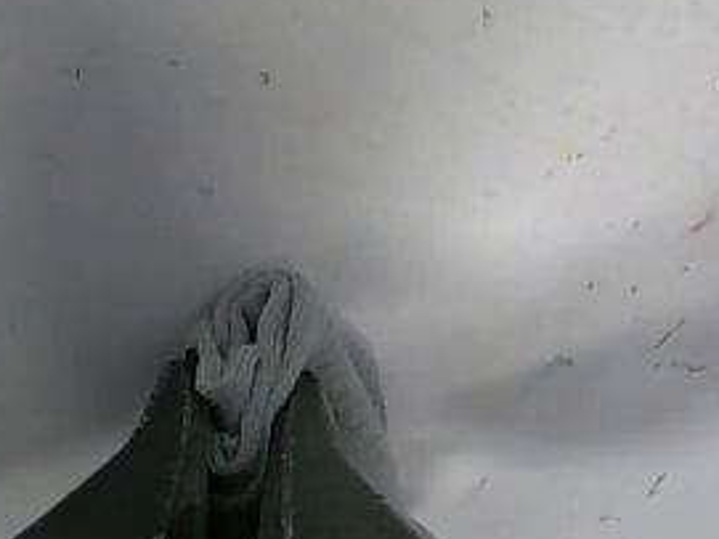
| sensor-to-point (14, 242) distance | 0.13 m. |
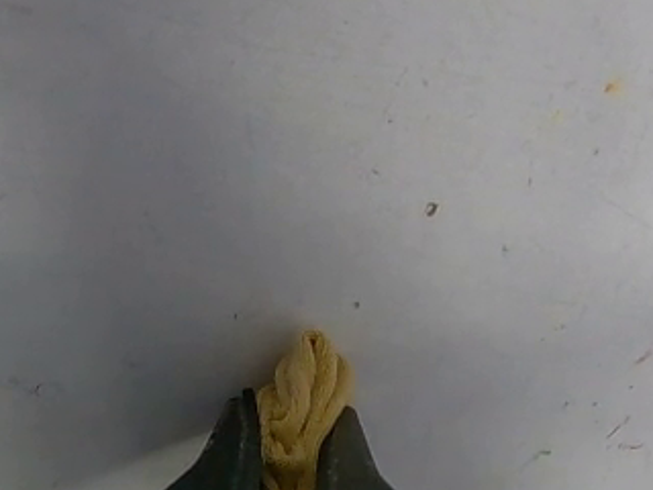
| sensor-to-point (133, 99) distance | 0.11 m. |
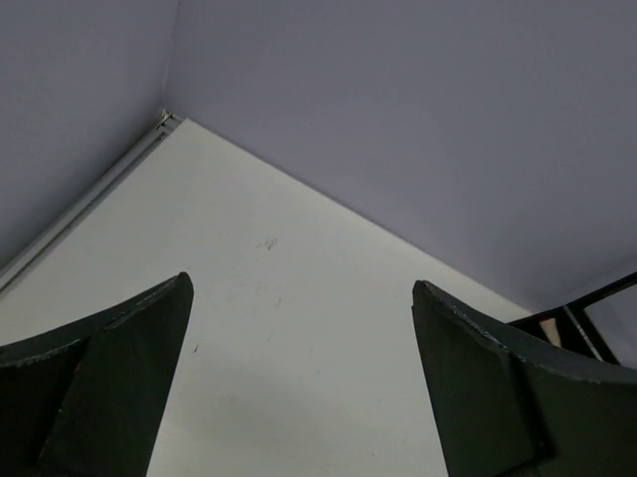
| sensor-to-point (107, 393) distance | 0.09 m. |
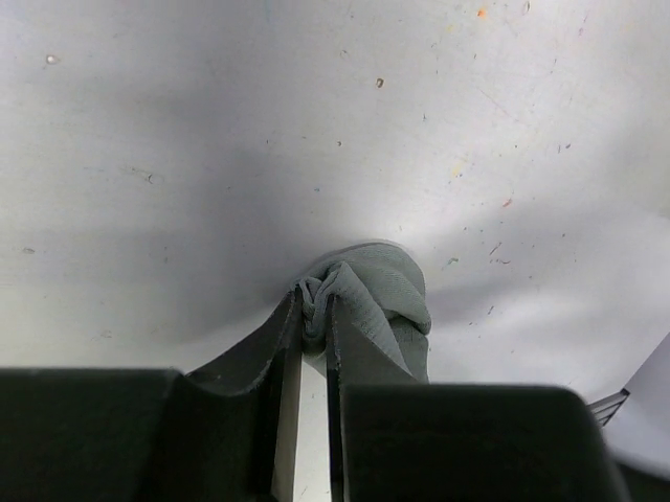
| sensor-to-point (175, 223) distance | 0.12 m. |
